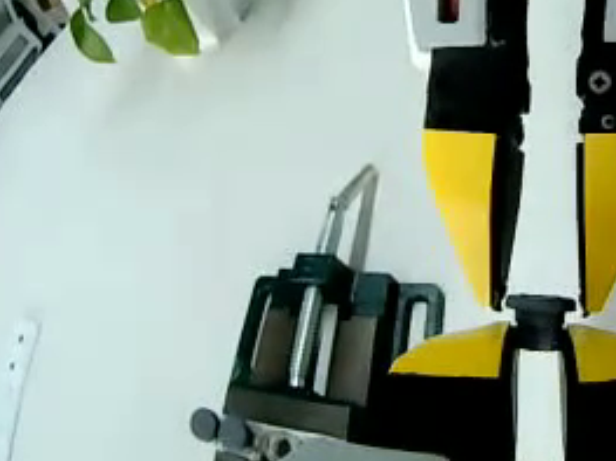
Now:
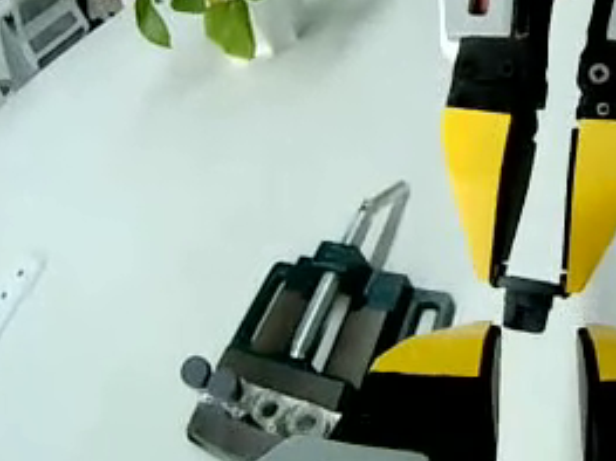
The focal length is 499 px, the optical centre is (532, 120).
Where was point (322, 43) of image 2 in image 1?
[266, 21]
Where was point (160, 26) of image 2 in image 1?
[99, 43]
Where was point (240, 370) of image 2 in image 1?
[245, 412]
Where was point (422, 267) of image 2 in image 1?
[404, 261]
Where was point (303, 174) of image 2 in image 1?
[268, 171]
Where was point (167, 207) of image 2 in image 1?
[141, 233]
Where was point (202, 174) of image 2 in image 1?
[169, 190]
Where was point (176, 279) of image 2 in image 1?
[166, 310]
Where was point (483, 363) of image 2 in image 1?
on the gripper
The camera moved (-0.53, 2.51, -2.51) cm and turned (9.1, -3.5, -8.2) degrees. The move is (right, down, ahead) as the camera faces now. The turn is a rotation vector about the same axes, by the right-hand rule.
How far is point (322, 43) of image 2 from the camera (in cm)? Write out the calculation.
Match in image 1: (266, 21)
Lens distortion: too large to triangulate
Depth by eye ~ 62.4 cm
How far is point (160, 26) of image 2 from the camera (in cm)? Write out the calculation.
Match in image 1: (99, 43)
Lens distortion: too large to triangulate
Depth by eye ~ 49.0 cm
